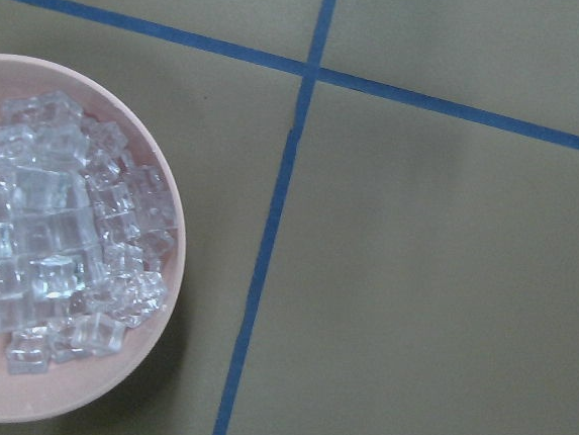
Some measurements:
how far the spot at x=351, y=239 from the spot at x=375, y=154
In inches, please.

2.6 inches.

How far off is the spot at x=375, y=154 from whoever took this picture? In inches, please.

13.9 inches.

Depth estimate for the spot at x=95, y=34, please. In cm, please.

34.6 centimetres.

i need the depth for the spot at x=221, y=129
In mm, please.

350 millimetres.

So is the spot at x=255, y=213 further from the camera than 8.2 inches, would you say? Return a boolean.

True

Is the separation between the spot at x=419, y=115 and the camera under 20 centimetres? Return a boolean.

False

